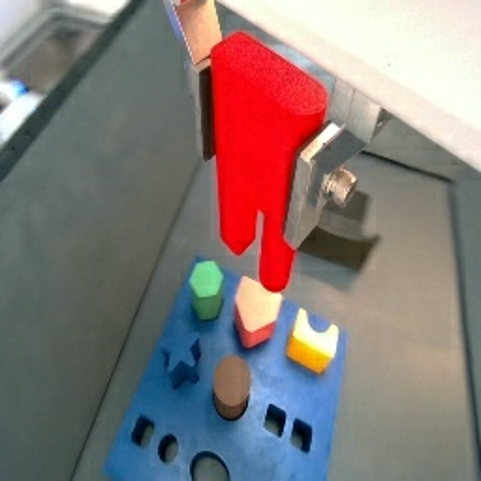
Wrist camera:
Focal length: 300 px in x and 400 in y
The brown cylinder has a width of 3.6 centimetres.
